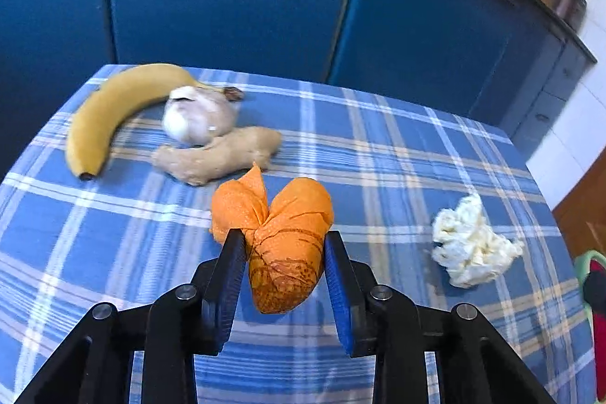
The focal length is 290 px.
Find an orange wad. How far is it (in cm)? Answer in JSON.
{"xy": [282, 241], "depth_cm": 10.4}
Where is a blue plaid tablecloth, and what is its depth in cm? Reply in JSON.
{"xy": [62, 255], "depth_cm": 12.9}
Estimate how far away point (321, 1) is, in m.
0.403
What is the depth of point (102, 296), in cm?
12.1
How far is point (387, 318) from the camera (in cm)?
6.6
